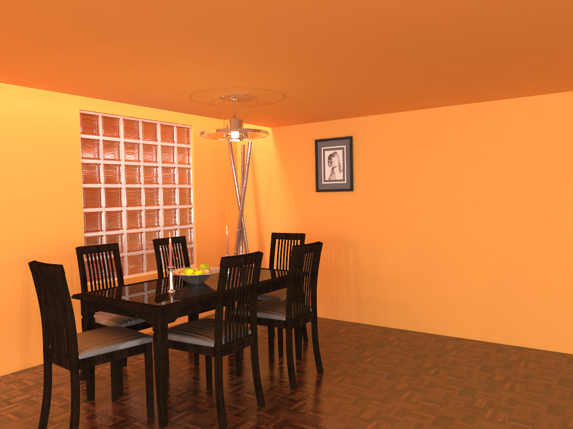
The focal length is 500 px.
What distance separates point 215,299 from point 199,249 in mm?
1954

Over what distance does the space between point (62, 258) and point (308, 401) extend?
1948 millimetres

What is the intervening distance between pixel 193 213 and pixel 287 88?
183 centimetres

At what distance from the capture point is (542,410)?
2430 mm

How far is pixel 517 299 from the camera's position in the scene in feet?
11.3

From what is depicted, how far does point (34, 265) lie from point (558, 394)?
2689 millimetres

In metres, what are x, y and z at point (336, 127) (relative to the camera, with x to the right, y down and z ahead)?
(0.42, -0.74, 4.20)

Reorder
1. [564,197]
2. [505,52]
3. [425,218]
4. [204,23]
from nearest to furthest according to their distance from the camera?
[204,23] < [505,52] < [564,197] < [425,218]

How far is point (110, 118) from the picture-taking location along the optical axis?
3713 millimetres

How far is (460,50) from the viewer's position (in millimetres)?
2230

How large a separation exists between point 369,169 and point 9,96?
2.61 m

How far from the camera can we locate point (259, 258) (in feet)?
8.10

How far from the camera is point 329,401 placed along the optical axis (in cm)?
259

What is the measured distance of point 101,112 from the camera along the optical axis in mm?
3628

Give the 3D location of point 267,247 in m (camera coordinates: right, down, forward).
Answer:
(-0.18, 0.31, 4.69)

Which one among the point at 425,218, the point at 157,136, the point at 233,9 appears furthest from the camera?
the point at 157,136

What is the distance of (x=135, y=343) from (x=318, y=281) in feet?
7.36

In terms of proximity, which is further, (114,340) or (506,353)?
(506,353)

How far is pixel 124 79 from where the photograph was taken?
8.66 feet

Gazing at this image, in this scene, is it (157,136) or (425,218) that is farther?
(157,136)

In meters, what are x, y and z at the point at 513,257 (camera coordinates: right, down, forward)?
(1.58, 0.30, 3.44)

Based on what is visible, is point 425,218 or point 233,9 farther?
point 425,218

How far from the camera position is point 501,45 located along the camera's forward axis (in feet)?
7.11
